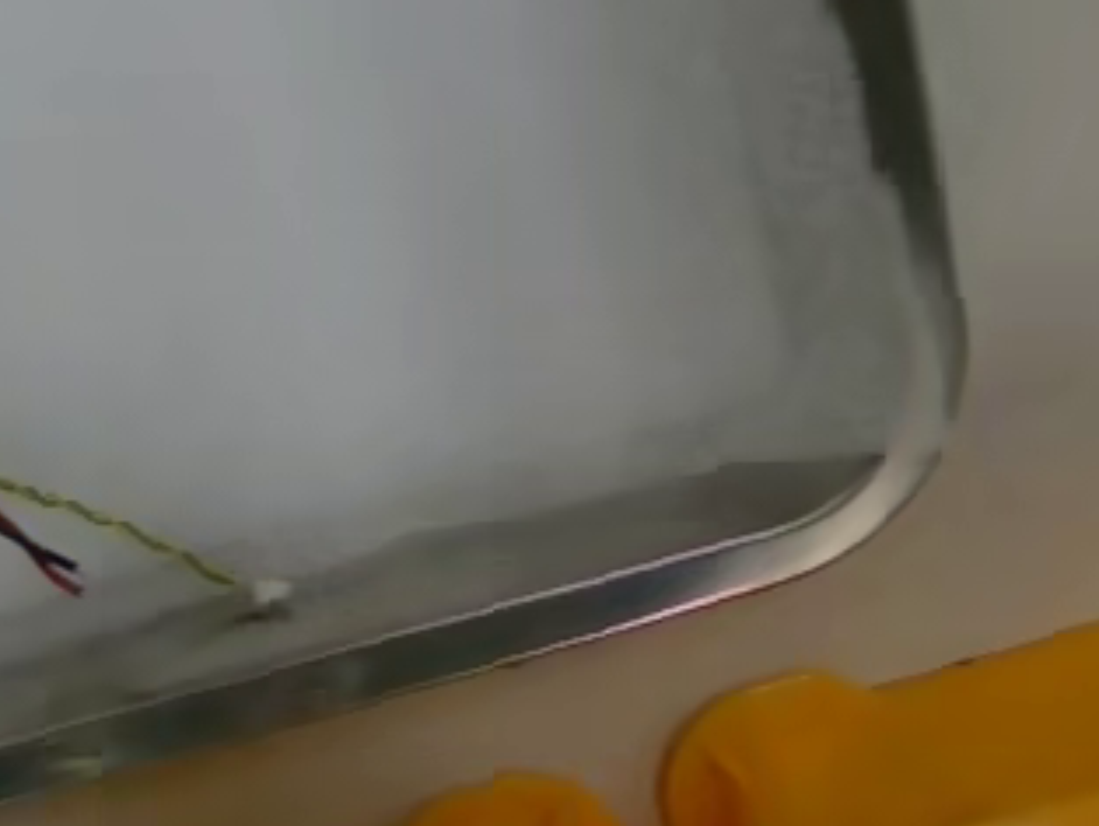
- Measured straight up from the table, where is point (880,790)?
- About 1.5 inches
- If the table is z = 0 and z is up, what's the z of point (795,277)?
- About 0.0 inches
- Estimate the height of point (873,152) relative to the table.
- About 1.2 inches
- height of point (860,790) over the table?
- About 1.4 inches
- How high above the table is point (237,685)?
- About 1.1 inches
